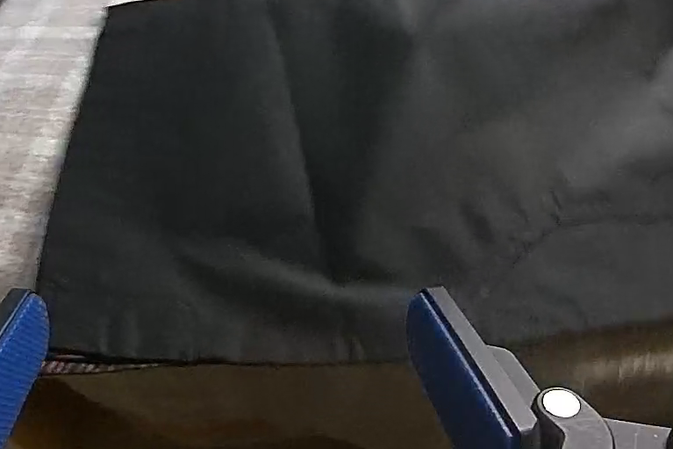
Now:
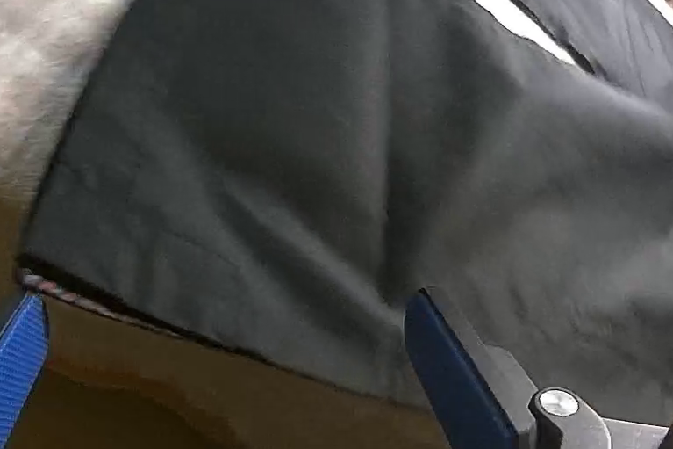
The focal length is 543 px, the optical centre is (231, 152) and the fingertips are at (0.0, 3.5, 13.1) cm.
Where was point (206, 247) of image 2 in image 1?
[166, 297]
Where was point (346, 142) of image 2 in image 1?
[267, 167]
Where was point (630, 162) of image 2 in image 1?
[572, 32]
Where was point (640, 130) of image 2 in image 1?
out of view
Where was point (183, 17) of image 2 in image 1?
[111, 135]
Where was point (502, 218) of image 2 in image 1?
[438, 156]
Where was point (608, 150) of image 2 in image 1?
[540, 36]
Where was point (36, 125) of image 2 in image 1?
[33, 263]
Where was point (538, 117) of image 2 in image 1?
[445, 49]
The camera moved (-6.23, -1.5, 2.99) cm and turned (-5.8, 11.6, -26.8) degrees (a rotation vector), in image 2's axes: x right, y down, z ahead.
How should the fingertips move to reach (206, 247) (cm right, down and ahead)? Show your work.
In image 1: (166, 297)
Lens distortion: small
Corrected for the turn = (166, 297) rotated by (5.8, -11.6, 26.8) degrees = (7, 176)
Shift in x = 7 − 206 = -199 px
Pixels from centre = 7 − 231 = -224 px
Depth = (focal length × move right − pixels from centre × move ahead) ÷ shift = (543 × (-6.23) − (-224) × 2.99) ÷ (-199) = (-3382.89 − (-669.76)) ÷ (-199) = -2713.13 ÷ (-199) = 13.6 cm
Right of the camera = (x − centre x) × depth ÷ focal length = (206 − 231) × 13.6 ÷ 543 = -0.6 cm
Down from the camera = (y − centre y) × depth ÷ focal length = (247 − 152) × 13.6 ÷ 543 = 2.4 cm
From the fingertips = (right, down, depth) − fingertips = (-0.6, 2.4, 13.6) − (0.0, 3.5, 13.1) = (-0.6, -1.1, 0.5) cm
If I closed now, would that point be between the fingertips? maybe
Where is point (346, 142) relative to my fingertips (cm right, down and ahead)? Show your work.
In image 1: (267, 167)
Lens distortion: small
Corrected for the turn = (267, 167) rotated by (5.8, -11.6, 26.8) degrees = (162, 103)
Shift in x = 162 − 346 = -184 px
Pixels from centre = 162 − 231 = -69 px
Depth = (focal length × move right − pixels from centre × move ahead) ÷ shift = (543 × (-6.23) − (-69) × 2.99) ÷ (-184) = (-3382.89 − (-206.31)) ÷ (-184) = -3176.58 ÷ (-184) = 17.3 cm
Right of the camera = (x − centre x) × depth ÷ focal length = (346 − 231) × 17.3 ÷ 543 = 3.7 cm
Down from the camera = (y − centre y) × depth ÷ focal length = (142 − 152) × 17.3 ÷ 543 = -0.3 cm
From the fingertips = (right, down, depth) − fingertips = (3.7, -0.3, 17.3) − (0.0, 3.5, 13.1) = (3.7, -3.8, 4.2) cm
If I closed now, would that point be between the fingertips? no
